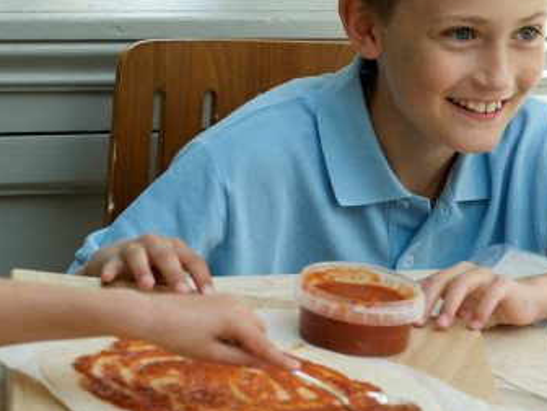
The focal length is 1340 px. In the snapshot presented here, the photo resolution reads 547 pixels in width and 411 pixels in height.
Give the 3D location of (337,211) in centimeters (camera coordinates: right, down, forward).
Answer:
(8, 1, 168)

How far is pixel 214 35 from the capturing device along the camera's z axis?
82.6 inches

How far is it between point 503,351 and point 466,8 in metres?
0.42

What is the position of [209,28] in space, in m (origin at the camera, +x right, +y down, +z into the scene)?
(-0.10, -0.27, 2.09)

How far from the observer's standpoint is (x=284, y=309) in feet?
4.37

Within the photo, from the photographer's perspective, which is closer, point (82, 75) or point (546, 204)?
point (546, 204)

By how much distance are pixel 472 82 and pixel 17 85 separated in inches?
31.1

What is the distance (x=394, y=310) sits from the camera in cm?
121

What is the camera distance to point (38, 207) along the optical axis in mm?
2155

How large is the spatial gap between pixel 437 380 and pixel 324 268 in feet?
0.60

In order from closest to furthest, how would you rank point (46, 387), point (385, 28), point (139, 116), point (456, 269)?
point (46, 387) → point (456, 269) → point (385, 28) → point (139, 116)

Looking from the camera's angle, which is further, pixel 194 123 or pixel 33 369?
pixel 194 123

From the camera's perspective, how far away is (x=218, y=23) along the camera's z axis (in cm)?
209

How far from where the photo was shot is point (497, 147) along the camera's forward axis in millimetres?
1703

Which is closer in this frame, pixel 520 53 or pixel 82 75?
pixel 520 53

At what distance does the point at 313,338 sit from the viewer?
124 centimetres

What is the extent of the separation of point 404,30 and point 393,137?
164 mm

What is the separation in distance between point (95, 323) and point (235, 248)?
0.56 m

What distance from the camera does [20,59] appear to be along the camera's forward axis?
2.03 m

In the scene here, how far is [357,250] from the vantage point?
66.4 inches

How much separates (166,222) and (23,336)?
0.52 m

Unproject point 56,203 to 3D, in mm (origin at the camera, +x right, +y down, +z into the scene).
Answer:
(-346, -4, 2156)

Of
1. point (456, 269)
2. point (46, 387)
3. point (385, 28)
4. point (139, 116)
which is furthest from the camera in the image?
point (139, 116)
